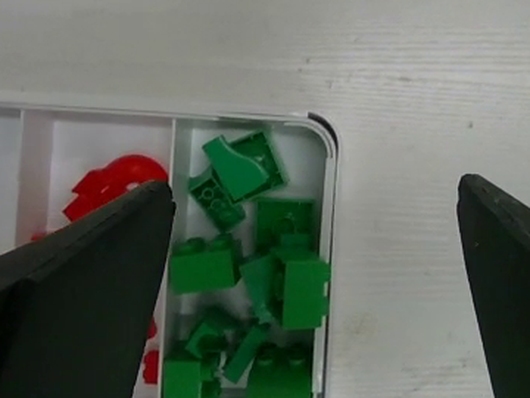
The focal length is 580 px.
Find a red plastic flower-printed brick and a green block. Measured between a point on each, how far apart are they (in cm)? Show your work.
Red plastic flower-printed brick: at (106, 183), depth ≈ 31.3 cm
Green block: at (202, 266), depth ≈ 29.2 cm
Offset across the image ≈ 6.9 cm
Depth offset = 31.3 − 29.2 = 2.1 cm
Distance = √(offset across the image² + depth offset²) = √(6.9² + 2.1²) = 7.2 cm
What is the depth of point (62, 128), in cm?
32.8
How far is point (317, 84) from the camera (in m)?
0.337
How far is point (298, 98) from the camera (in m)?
0.336
